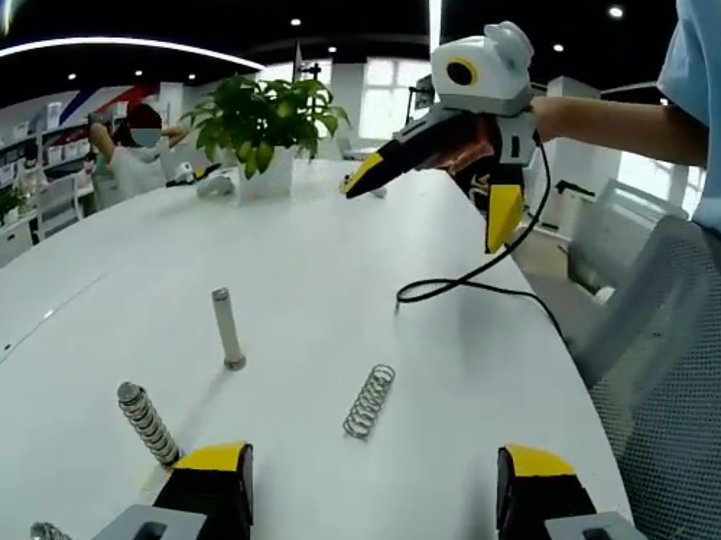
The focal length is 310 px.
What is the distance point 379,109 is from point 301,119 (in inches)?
191.64

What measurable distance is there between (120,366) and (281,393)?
5.62 inches

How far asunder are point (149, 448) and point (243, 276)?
23.4 cm

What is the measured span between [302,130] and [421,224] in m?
0.373

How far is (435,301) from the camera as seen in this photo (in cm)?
29.1

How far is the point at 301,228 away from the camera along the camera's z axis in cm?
48.7

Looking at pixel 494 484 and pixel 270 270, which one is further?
pixel 270 270

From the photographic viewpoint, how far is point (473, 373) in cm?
19.9

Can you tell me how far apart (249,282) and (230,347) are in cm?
13.3

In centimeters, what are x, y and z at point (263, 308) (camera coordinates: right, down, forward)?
(-8.8, 3.3, 26.6)

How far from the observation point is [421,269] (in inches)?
14.15

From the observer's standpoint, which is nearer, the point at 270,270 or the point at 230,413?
the point at 230,413

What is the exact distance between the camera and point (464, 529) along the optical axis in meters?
0.097

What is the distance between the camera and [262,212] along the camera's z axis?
583mm

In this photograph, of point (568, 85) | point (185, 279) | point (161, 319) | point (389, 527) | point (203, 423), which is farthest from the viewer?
point (568, 85)

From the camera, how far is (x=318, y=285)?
0.312m

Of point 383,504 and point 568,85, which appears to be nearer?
point 383,504

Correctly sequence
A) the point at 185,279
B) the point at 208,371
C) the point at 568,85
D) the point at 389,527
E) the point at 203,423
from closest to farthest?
the point at 389,527 → the point at 203,423 → the point at 208,371 → the point at 185,279 → the point at 568,85

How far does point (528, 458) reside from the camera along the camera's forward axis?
0.078 meters

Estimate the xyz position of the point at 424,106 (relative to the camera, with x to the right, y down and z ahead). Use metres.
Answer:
(0.547, -1.514, 2.455)

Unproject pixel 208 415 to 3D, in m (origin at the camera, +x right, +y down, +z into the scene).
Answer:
(-0.094, 0.085, 0.154)

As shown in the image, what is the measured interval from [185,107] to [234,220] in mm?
6612

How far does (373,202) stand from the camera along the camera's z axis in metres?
0.682
